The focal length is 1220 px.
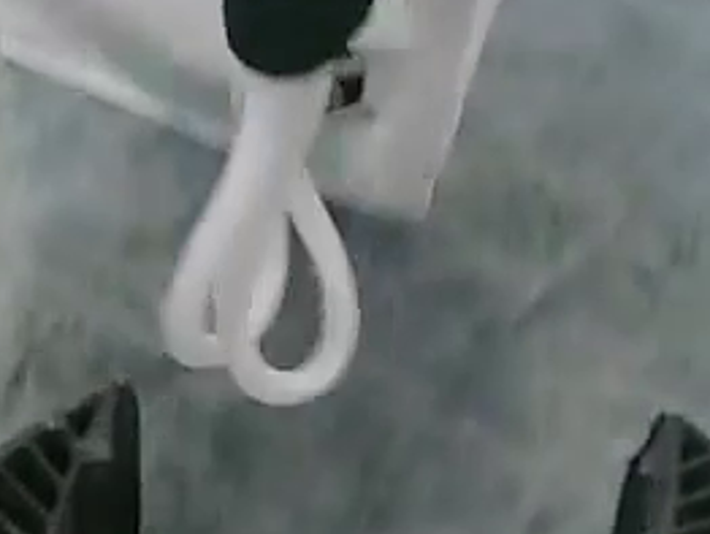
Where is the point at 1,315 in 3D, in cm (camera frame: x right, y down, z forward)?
(-8.2, 1.1, 27.8)

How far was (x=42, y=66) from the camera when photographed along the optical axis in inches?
11.99

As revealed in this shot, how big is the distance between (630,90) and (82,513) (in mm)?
243

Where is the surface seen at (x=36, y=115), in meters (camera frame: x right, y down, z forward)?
(-0.080, -0.038, 0.302)

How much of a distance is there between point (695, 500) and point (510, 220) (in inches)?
7.67

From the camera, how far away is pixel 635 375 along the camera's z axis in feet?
0.958

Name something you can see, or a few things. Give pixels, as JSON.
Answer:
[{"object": "pull cord", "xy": [261, 158]}]

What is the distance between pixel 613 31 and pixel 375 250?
0.317 feet

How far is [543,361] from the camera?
290mm

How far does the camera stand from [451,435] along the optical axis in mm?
280

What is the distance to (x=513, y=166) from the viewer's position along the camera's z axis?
0.312m

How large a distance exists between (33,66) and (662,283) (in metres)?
0.165

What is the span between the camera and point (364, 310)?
0.290m

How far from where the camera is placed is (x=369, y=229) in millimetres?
298

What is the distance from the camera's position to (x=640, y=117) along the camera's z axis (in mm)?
323
